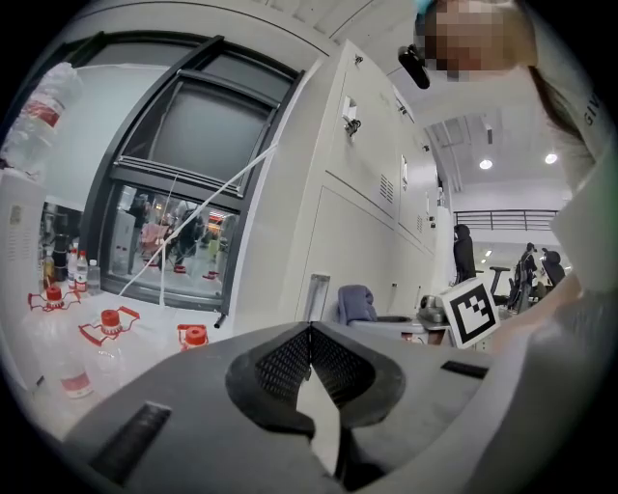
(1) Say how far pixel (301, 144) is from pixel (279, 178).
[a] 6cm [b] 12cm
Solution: b
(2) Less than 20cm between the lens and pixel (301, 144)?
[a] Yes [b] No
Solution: b
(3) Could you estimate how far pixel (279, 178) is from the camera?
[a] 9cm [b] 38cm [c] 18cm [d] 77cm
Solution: b
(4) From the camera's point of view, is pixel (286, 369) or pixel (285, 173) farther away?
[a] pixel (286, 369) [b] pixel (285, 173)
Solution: b
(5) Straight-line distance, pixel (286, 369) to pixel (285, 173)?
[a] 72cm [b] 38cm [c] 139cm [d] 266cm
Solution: b
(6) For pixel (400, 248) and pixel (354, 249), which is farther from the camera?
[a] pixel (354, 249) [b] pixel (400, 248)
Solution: b
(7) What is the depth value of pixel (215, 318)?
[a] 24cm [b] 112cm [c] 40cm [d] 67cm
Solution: d
